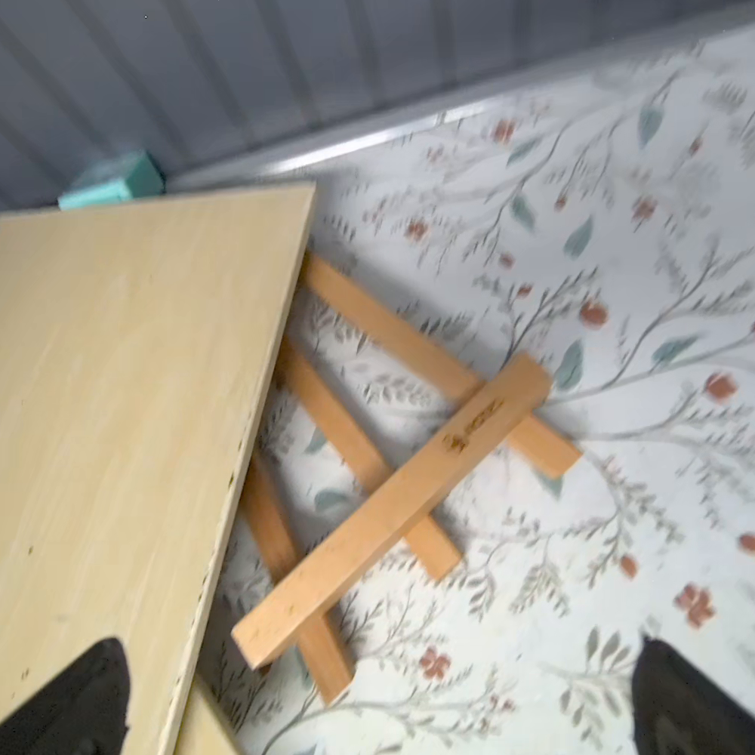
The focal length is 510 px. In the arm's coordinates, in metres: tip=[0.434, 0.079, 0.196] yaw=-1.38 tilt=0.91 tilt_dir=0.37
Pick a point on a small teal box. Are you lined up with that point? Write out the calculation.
Small teal box: at (112, 180)
Spot straight below the gripper: (468, 644)
Gap right in the picture ≈ -0.253 m
Gap up in the picture ≈ 0.300 m
Picture right, in the arm's axes = (cos(yaw), sin(yaw)) = (cos(-1.38), sin(-1.38)) = (0.190, -0.982)
Picture up, in the arm's axes = (-sin(yaw), cos(yaw)) = (0.982, 0.190)
Move = gap right · picture right + gap up · picture up = -0.253 · (0.190, -0.982) + 0.300 · (0.982, 0.190) = (0.247, 0.305) m
New position = tip + move = (0.434, 0.079) + (0.247, 0.305) = (0.681, 0.384) m
Distance to move = √(0.247² + 0.305²) = 0.392 m
Lined up (within 0.02 m)? 0.392 ≥ 0.02, so no
